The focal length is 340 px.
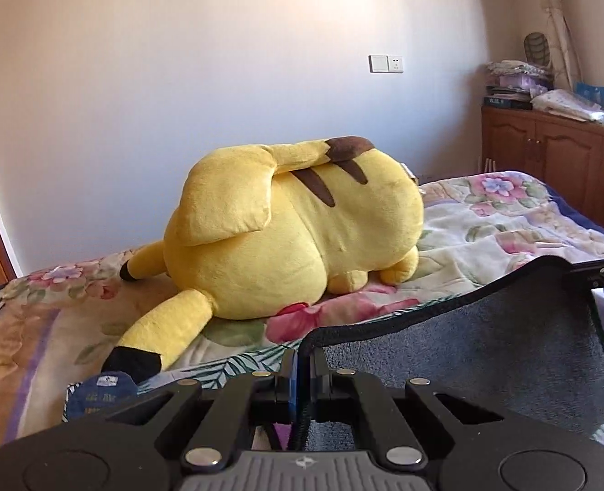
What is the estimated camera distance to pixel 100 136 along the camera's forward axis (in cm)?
119.3

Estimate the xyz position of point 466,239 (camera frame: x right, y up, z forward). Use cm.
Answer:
(32.4, 1.8, 61.7)

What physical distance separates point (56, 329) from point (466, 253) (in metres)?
0.699

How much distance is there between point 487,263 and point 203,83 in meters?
1.232

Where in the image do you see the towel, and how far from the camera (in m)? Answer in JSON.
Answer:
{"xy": [476, 350], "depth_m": 0.192}

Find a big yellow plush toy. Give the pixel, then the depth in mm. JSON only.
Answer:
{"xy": [294, 232], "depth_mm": 437}

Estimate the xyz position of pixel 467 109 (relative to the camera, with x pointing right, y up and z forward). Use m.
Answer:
(0.866, 0.741, 1.552)

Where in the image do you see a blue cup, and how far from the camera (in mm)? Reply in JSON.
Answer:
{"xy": [102, 396], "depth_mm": 221}

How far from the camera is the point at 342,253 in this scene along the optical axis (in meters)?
0.465

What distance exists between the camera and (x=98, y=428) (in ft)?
0.196

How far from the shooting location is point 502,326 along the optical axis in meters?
0.205

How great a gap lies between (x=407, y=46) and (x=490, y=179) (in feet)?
3.030

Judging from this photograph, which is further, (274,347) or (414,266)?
(414,266)

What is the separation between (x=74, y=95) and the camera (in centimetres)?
108.7

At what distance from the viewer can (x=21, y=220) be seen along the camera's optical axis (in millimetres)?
1194

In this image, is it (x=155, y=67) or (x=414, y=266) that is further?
(x=155, y=67)

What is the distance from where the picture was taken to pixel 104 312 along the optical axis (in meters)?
0.479

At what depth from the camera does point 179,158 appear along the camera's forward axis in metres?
1.331

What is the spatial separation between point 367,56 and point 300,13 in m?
0.359

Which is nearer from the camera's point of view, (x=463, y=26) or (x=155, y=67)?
(x=155, y=67)
